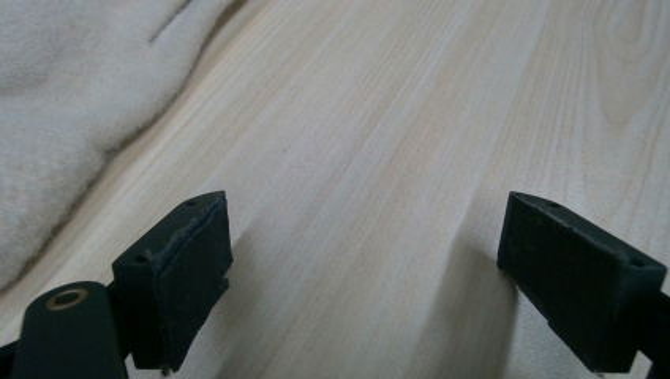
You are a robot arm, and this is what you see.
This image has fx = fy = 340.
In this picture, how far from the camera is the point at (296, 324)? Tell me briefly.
In camera coordinates, the point at (296, 324) has a depth of 9.4 centimeters.
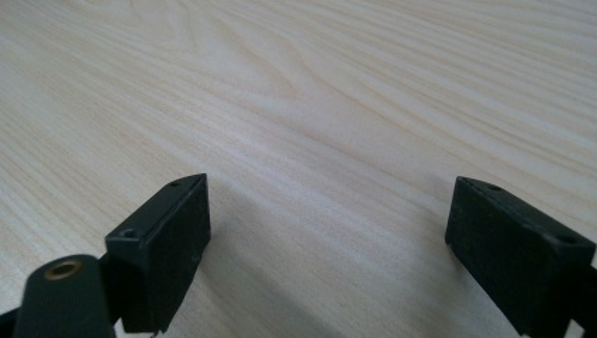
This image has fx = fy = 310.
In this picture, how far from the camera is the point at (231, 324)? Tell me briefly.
In camera coordinates, the point at (231, 324) has a depth of 9.0 centimeters.
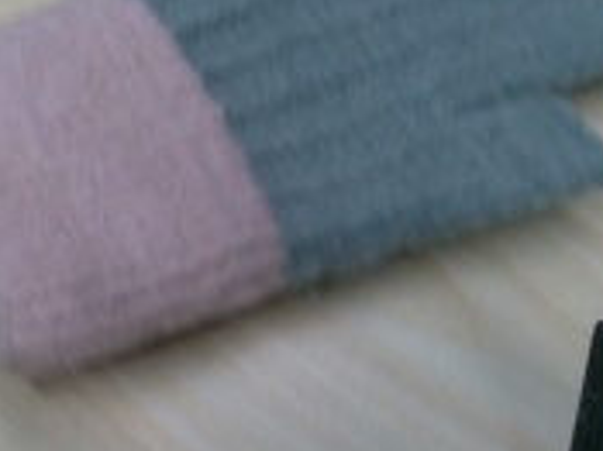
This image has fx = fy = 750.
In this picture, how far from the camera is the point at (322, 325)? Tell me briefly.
In camera coordinates, the point at (322, 325) has a depth of 13.9 centimeters.
